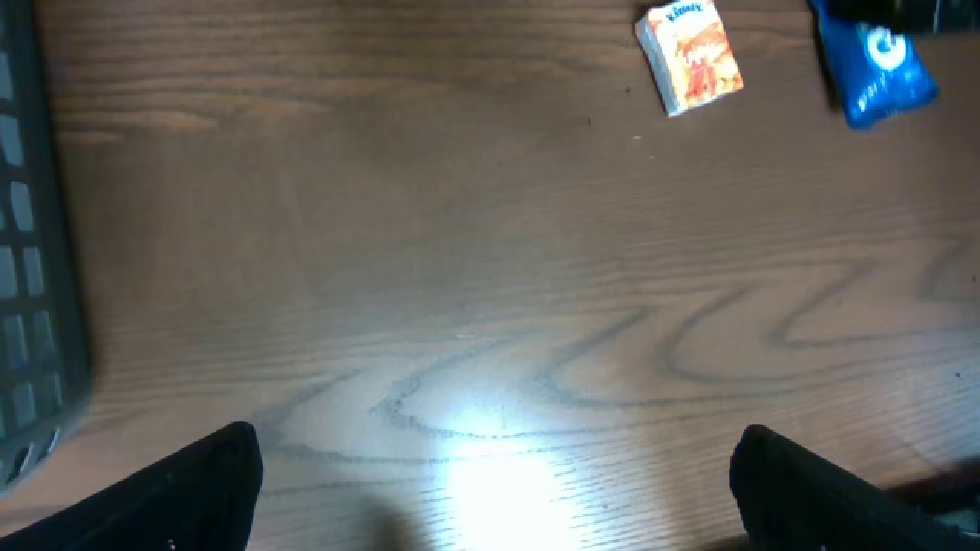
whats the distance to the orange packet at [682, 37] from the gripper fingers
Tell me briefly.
About 34.3 centimeters from the orange packet at [682, 37].
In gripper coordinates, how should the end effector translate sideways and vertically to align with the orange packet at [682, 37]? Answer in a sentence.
The gripper should go 13.1 centimeters to the right and 7.1 centimeters up.
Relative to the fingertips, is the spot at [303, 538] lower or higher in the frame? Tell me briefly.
The spot at [303, 538] is lower in the frame.
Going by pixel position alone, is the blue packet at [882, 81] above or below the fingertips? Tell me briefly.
In the picture, the blue packet at [882, 81] is above the fingertips.
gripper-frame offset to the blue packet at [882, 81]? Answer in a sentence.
Move 28.3 centimeters to the right, 4.3 centimeters up and 31.4 centimeters forward.
